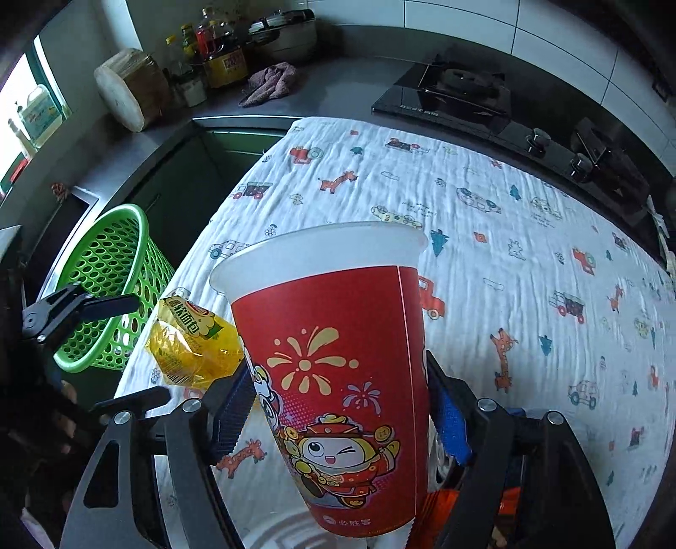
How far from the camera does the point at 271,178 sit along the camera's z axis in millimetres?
288

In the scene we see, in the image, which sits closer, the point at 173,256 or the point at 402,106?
the point at 402,106

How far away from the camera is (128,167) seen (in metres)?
0.416

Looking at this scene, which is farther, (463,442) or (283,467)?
(283,467)

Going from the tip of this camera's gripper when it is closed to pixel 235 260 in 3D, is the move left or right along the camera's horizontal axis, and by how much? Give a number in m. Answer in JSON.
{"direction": "left", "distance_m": 0.032}

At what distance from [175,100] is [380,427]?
0.822 m

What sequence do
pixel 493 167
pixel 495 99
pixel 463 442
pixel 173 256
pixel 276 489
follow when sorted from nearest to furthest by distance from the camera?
pixel 463 442 < pixel 276 489 < pixel 493 167 < pixel 495 99 < pixel 173 256

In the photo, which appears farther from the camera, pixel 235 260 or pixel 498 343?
pixel 498 343

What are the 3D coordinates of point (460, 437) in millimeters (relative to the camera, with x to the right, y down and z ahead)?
(38, 47, 65)

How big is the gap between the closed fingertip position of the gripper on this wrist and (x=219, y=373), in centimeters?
8.8

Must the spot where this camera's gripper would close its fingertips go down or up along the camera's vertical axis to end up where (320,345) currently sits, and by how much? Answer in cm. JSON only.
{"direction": "up", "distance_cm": 2.1}

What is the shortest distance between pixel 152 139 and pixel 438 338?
74.1 centimetres

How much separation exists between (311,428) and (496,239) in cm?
24.7

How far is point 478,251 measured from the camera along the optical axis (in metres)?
0.220

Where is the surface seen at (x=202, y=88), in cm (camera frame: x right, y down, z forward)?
(-37.4, -55.3, 48.9)

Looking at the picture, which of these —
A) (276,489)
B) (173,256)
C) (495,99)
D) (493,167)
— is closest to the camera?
(276,489)

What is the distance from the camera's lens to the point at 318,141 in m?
0.311

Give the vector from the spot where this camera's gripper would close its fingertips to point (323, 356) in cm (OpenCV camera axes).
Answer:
(-0.5, -1.8, -6.1)

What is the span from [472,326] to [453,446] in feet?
0.477

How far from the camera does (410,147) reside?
0.299m

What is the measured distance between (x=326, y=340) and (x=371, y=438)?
0.109ft

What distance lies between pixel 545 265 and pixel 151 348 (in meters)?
0.372

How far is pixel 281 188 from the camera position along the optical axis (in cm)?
27.6

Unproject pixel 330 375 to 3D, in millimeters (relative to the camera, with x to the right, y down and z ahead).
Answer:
(-2, 24, 68)

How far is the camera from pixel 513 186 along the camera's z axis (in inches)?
10.18

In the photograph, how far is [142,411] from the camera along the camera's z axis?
0.350 feet

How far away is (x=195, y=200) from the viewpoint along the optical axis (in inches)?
23.98
